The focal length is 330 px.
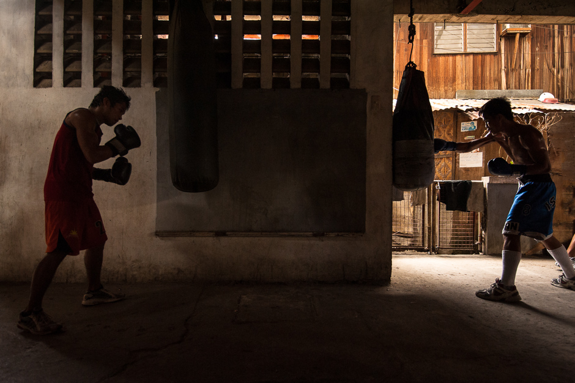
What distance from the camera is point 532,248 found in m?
4.83

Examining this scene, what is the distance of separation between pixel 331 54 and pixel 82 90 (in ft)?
8.27

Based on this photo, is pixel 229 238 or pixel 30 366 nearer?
pixel 30 366

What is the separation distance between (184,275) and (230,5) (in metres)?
2.73

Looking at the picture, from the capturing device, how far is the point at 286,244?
3.27m

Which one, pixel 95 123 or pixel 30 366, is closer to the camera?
pixel 30 366

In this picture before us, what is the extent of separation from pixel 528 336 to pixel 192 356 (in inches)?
83.5

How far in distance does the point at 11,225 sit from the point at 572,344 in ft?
15.4

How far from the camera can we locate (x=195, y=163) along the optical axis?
259 centimetres

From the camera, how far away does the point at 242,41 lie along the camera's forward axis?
326 centimetres

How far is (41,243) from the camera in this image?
325 cm

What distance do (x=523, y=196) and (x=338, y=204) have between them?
162 cm

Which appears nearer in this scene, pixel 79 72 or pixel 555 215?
pixel 79 72

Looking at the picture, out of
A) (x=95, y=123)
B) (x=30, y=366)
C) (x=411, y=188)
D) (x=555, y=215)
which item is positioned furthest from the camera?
(x=555, y=215)

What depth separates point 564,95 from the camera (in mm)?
8625

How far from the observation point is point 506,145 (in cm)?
310

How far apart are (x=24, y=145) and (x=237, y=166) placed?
2127 millimetres

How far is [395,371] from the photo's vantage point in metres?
1.71

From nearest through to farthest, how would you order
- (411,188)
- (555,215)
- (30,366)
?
(30,366) → (411,188) → (555,215)

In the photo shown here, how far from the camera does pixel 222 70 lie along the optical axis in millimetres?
3279

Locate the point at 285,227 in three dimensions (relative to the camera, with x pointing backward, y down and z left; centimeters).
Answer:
(-326, 36, 2)

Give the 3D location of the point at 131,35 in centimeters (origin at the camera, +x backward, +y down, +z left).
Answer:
(-380, -180, 180)

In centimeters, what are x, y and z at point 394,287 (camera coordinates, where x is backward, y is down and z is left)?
(-317, 93, -104)
